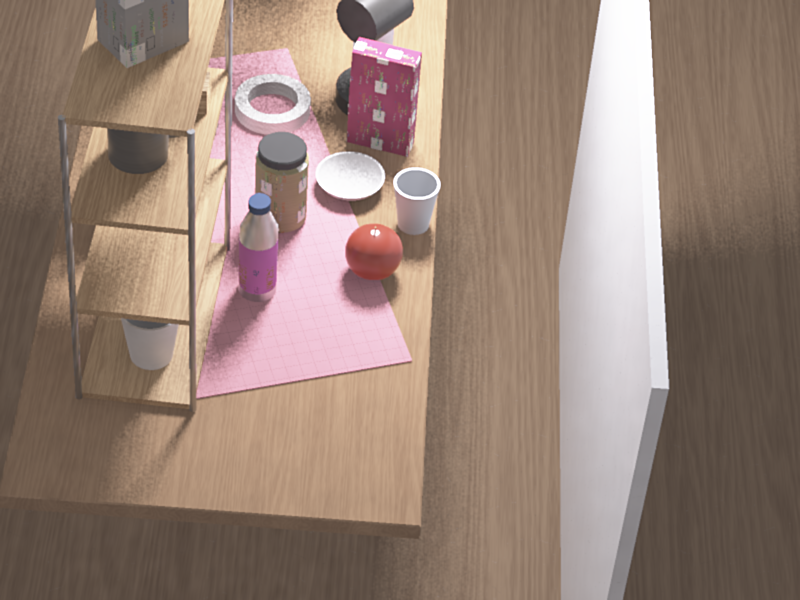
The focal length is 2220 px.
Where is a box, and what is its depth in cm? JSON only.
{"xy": [383, 96], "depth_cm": 322.4}
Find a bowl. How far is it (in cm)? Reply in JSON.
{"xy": [350, 175], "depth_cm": 324.7}
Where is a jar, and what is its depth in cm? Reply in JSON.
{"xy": [283, 178], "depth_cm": 307.7}
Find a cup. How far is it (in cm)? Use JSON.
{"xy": [415, 199], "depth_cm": 311.5}
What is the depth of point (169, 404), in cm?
291.2
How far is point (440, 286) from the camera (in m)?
3.982
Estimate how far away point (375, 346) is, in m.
3.015
